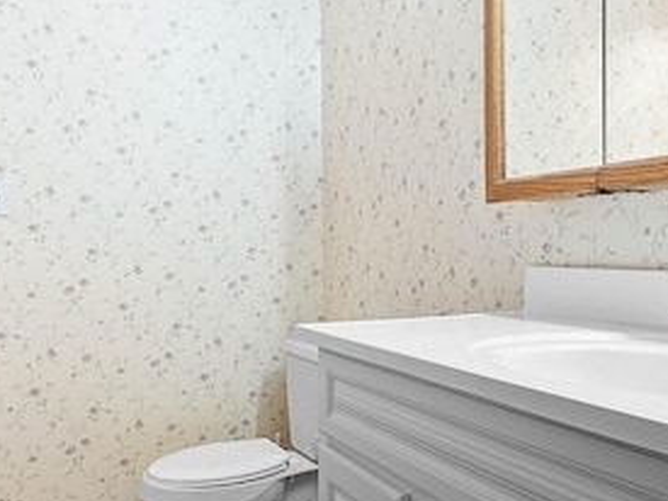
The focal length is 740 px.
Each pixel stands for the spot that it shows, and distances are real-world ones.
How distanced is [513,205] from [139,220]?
1.33 m

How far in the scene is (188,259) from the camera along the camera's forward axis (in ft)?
8.28

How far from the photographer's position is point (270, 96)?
103 inches

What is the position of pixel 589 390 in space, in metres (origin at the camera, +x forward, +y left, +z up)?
(0.70, -0.25, -0.14)

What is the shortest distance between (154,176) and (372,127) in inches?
29.3

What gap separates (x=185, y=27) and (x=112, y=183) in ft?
1.88

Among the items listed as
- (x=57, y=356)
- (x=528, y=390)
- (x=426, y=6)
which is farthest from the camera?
(x=57, y=356)

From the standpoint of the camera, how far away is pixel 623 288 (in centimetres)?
128

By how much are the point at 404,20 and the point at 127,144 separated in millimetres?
984

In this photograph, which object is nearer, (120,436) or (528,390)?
(528,390)

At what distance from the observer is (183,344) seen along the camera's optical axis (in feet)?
8.28

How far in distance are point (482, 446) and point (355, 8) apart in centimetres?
187

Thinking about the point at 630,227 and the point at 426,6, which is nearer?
the point at 630,227

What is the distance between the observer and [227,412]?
2571mm

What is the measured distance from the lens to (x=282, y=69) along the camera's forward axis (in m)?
2.65

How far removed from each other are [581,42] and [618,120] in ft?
0.67

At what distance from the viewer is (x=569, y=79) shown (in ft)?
4.73

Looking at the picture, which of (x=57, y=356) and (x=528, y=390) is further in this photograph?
(x=57, y=356)

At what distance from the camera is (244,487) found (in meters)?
2.03

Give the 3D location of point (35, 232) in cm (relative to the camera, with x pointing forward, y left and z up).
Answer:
(236, 91, 6)

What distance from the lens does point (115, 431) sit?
2451mm

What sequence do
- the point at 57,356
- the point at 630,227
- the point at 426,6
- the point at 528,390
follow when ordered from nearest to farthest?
the point at 528,390 → the point at 630,227 → the point at 426,6 → the point at 57,356

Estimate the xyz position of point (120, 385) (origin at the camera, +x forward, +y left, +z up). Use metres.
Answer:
(2.45, 0.68, -0.44)
